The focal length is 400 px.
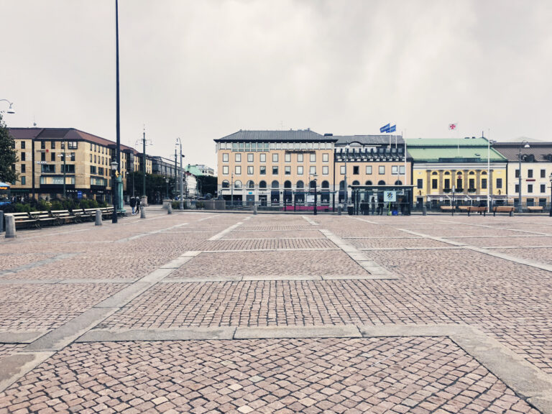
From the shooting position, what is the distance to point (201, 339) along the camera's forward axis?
4.17 metres

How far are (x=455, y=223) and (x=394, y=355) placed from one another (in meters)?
21.4

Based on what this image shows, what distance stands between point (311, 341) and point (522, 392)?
6.14 feet

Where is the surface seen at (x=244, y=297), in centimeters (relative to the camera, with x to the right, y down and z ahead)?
(-46, 134, 585)

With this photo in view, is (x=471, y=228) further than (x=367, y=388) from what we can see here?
Yes

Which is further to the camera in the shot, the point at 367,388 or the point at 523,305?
the point at 523,305

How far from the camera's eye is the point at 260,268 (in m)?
8.20

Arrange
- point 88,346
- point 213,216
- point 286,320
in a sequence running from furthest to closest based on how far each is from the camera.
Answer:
point 213,216 > point 286,320 > point 88,346

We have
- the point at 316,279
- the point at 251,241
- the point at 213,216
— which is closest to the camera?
the point at 316,279

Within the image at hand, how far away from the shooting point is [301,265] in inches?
334

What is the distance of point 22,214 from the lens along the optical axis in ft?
59.1

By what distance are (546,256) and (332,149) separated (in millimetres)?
69068

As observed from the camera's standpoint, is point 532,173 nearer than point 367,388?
No

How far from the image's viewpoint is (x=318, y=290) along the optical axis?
6.25 m

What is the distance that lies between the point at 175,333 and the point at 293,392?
1.80 m

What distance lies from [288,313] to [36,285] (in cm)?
452

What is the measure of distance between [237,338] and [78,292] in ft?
11.1

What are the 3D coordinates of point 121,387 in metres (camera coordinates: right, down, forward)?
(-1.23, 1.44, 3.16)

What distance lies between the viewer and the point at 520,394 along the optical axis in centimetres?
297

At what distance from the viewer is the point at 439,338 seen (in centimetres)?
414

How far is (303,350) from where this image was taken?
3.88m

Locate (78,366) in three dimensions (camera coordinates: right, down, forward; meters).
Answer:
(-1.77, 1.42, 3.54)

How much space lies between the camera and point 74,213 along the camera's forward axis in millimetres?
22062
